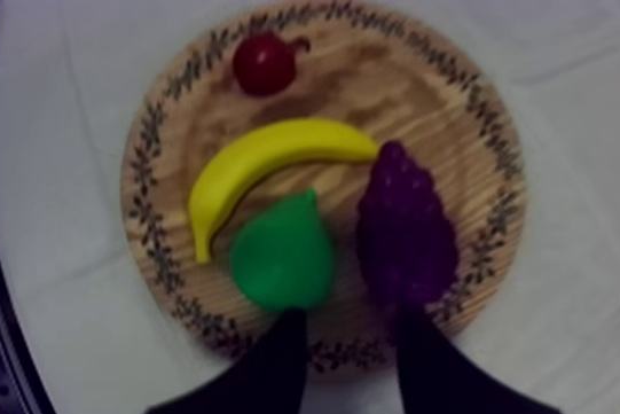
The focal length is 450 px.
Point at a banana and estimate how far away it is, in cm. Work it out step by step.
Location: (291, 141)
Edge pixels: (190, 220), (345, 124)
Apparent span = √((345 − 190)² + (220 − 124)²) = 182 px
Real span ≈ 12.2 cm
Distance = focal length × real span / apparent span = 450 × 12.2 / 182 = 30.2 cm
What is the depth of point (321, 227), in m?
0.27
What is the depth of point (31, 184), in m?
0.29
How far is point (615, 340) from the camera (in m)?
0.32
